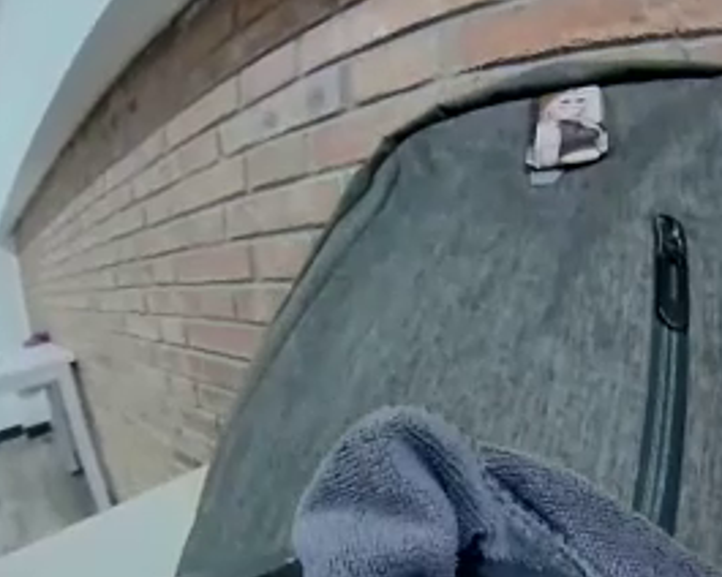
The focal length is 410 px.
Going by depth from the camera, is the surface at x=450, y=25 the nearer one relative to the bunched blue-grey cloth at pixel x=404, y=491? no
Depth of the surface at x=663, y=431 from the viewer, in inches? 4 in
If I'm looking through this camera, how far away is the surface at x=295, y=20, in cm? 46 cm
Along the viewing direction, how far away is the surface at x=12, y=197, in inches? 57 in
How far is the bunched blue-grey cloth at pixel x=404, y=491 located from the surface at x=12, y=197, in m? 2.05 m
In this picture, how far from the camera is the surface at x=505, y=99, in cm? 26 cm
